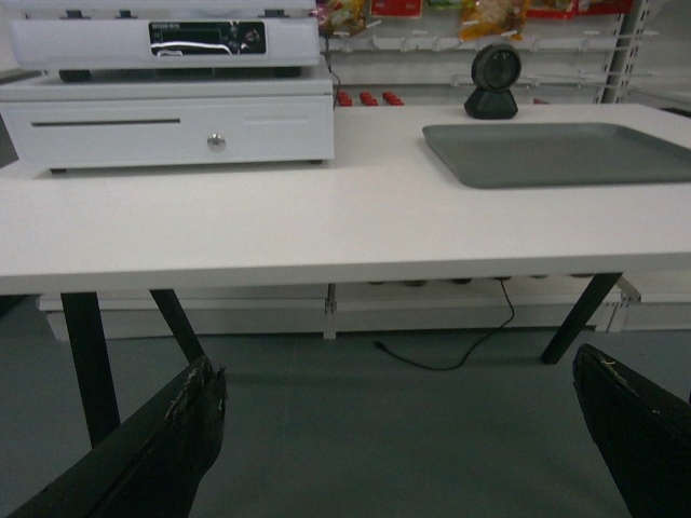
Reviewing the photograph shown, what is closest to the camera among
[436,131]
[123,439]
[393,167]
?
[123,439]

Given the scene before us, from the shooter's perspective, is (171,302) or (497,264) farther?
(171,302)

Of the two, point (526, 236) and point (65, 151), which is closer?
point (526, 236)

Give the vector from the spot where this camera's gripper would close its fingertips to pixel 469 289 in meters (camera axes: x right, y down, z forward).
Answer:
(0.358, 0.052, 1.266)

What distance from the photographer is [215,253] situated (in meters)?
0.39

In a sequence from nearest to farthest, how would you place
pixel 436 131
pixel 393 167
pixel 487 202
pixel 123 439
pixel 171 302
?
pixel 123 439, pixel 487 202, pixel 393 167, pixel 436 131, pixel 171 302

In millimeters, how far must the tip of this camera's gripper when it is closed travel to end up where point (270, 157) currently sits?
511

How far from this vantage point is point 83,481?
0.07m

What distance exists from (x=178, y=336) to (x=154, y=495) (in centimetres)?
111.0

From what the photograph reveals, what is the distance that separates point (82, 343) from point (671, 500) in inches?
25.93

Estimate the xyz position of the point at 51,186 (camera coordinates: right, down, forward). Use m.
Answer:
(-0.372, -0.099, 0.540)

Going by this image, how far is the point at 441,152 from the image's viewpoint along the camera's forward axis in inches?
23.71

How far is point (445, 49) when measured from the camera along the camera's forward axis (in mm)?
1340

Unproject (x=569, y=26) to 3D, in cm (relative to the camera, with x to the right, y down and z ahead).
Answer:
(66.6, -73.3, 132.5)

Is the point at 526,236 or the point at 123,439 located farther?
the point at 526,236

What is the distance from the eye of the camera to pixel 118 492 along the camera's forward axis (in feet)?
0.21

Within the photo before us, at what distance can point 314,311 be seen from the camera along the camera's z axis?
1.35 metres

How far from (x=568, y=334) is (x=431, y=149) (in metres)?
0.81

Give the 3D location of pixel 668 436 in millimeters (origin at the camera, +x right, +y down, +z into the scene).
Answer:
(54, 29, 74)

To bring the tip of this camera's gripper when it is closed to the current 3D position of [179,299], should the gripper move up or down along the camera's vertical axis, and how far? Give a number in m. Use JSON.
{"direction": "down", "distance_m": 0.080}

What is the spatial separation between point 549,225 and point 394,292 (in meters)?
0.93

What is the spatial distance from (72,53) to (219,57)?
6.68 inches

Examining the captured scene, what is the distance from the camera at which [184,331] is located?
108.9 cm

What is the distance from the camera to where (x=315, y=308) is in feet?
4.43

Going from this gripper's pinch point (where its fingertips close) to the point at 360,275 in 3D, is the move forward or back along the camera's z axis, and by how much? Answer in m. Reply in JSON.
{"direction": "forward", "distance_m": 0.282}

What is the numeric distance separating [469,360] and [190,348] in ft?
2.64

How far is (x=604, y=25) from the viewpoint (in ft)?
4.37
